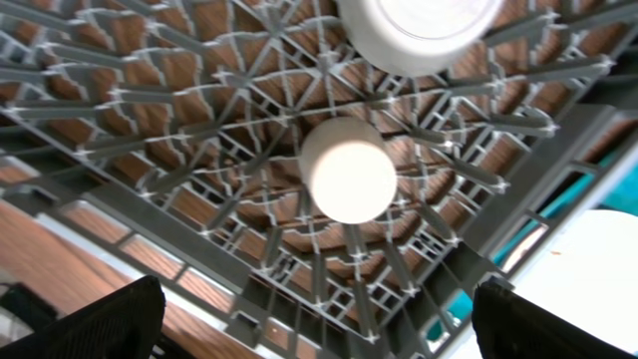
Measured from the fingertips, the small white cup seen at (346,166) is 12.1 centimetres away.
